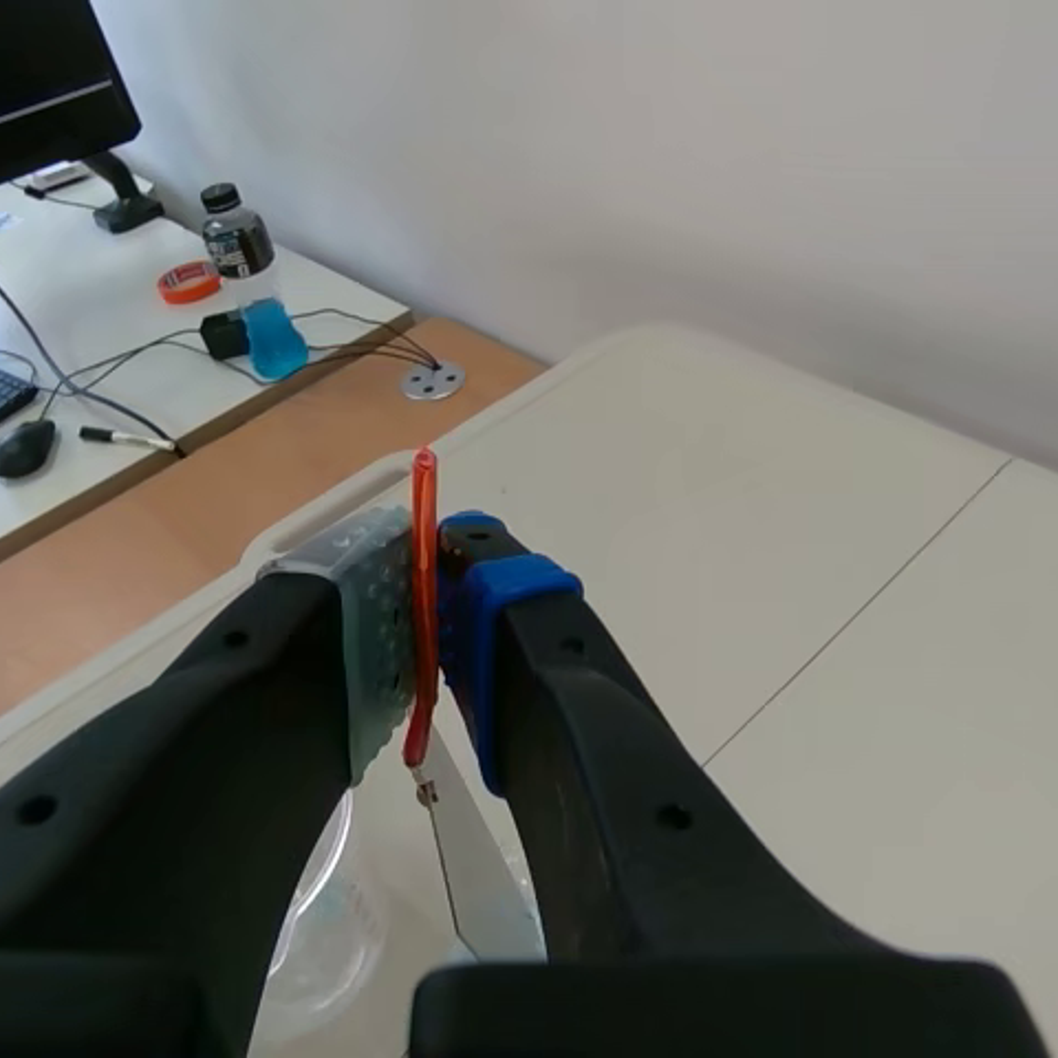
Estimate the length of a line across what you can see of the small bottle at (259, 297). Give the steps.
Actual size ≈ 22.3 cm
Opposite edges: (217, 186), (289, 374)
Size in the image = √((289 − 217)² + (374 − 186)²) = 201 px
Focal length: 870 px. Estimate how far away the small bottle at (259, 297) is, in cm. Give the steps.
Depth = focal length × actual size ÷ size in the image = 870 × 22.3 ÷ 201 = 96.5 cm
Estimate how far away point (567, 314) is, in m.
0.934
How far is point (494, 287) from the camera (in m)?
1.004
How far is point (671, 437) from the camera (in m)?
0.538
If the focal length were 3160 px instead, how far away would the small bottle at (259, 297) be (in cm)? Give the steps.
Depth = focal length × actual size ÷ size in the image = 3160 × 22.3 ÷ 201 = 350.6 cm
